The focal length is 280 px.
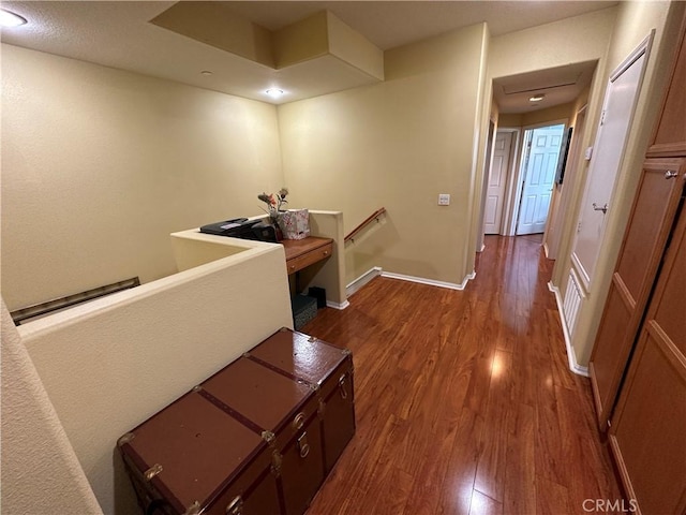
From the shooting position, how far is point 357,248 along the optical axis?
3.88 meters

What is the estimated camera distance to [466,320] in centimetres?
261

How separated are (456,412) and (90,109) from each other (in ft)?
11.7

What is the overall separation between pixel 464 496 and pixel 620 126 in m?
2.28

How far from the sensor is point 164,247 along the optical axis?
2924 millimetres

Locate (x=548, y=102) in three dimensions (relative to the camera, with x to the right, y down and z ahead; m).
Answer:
(2.90, -2.19, 3.95)

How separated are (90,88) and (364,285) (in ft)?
10.3

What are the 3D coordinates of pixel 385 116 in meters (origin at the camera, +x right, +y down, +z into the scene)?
(0.48, -1.61, 3.19)

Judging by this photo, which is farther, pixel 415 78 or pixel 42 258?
pixel 415 78

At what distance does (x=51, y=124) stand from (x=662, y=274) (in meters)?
3.79

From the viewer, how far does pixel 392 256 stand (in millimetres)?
3625

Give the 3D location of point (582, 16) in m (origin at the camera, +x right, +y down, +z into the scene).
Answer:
(2.03, -2.04, 2.37)

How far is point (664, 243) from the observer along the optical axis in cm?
109

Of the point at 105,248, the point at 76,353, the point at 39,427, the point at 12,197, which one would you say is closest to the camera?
the point at 39,427

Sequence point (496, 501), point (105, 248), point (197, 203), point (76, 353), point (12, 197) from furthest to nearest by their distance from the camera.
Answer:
1. point (197, 203)
2. point (105, 248)
3. point (12, 197)
4. point (496, 501)
5. point (76, 353)

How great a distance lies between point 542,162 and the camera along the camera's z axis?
504cm

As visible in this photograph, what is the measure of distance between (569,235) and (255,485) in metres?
3.36

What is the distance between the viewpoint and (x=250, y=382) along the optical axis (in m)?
1.21

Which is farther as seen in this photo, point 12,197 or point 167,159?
point 167,159

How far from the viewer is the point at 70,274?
7.57 ft

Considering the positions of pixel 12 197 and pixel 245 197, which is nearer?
pixel 12 197

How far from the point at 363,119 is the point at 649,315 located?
3.06m

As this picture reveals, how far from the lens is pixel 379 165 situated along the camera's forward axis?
338 cm
